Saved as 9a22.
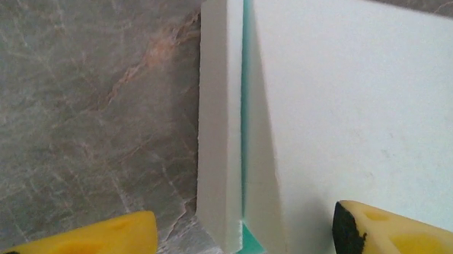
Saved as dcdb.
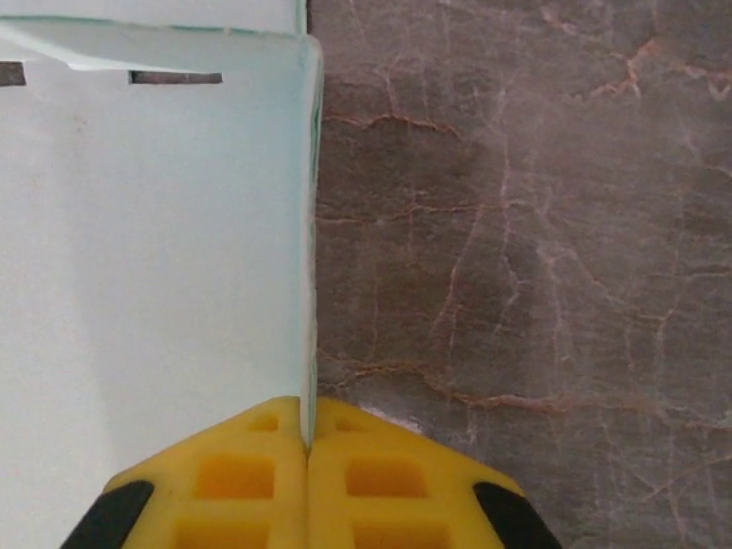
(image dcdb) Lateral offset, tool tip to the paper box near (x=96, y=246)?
Left 4.8 cm
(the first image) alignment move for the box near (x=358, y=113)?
Right 4.3 cm, up 2.0 cm
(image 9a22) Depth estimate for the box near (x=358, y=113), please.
About 11.3 cm
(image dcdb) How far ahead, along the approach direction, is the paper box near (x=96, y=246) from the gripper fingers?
About 3.3 cm
